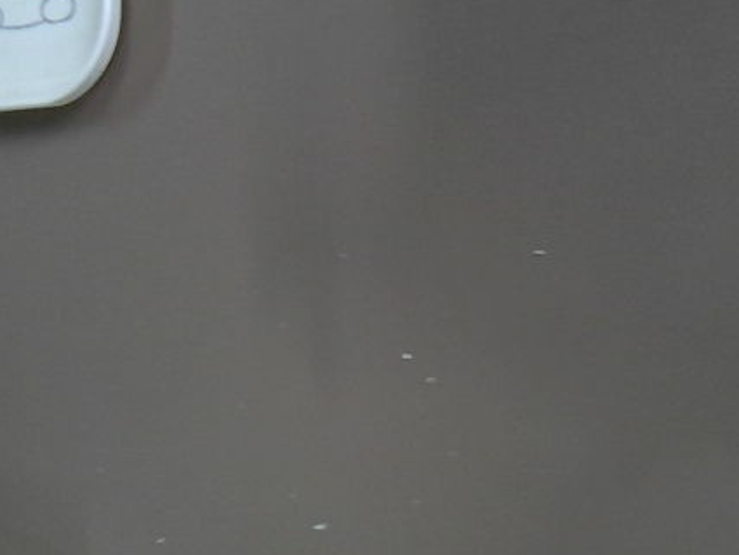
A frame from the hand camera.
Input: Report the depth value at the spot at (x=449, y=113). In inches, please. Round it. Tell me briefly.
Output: The depth of the spot at (x=449, y=113) is 10 inches.
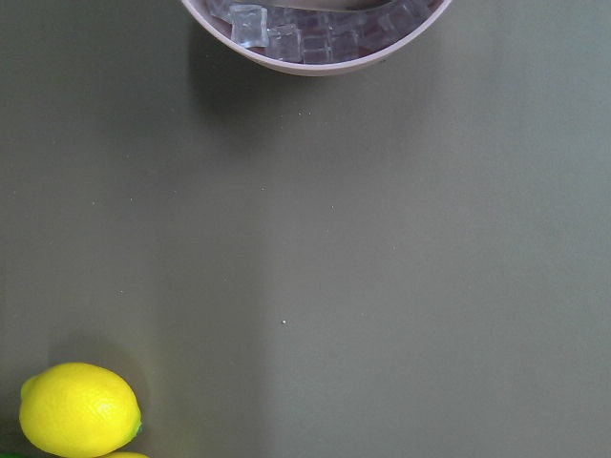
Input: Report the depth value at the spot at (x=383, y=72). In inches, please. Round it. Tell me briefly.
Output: The depth of the spot at (x=383, y=72) is 14 inches.
